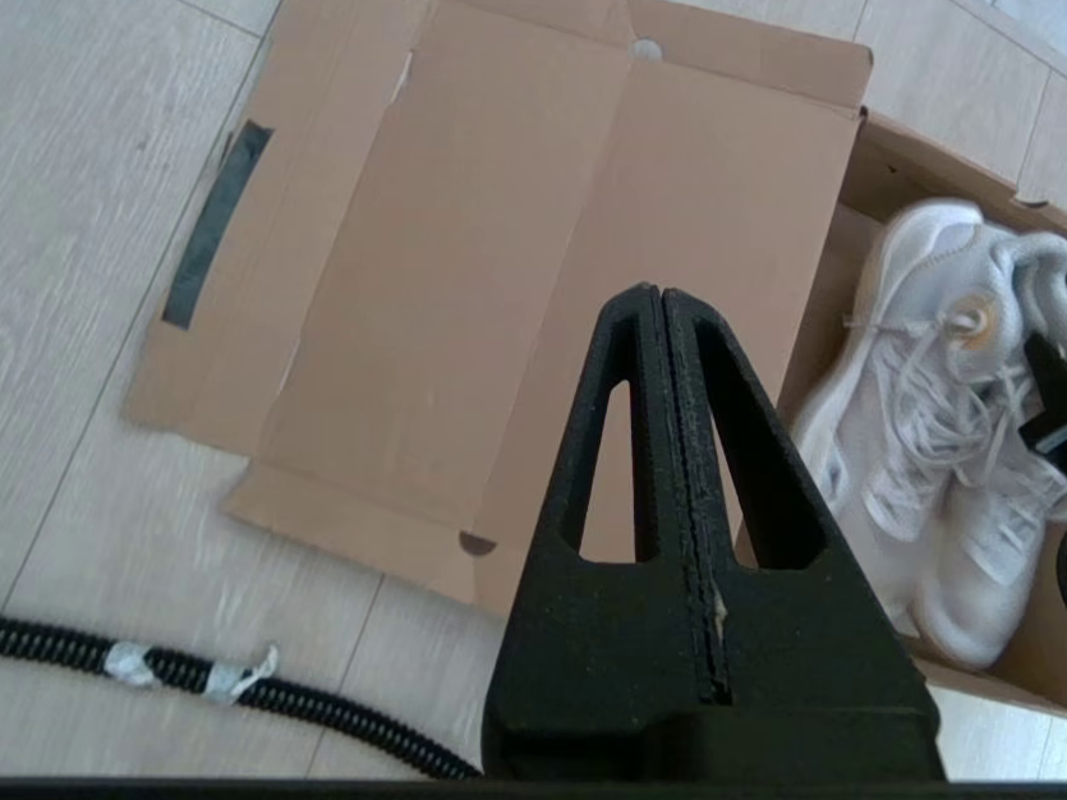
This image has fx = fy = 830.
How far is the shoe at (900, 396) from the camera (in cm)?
59.9
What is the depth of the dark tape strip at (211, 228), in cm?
54.8
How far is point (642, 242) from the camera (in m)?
0.538
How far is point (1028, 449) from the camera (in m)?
0.551
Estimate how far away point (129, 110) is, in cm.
54.7
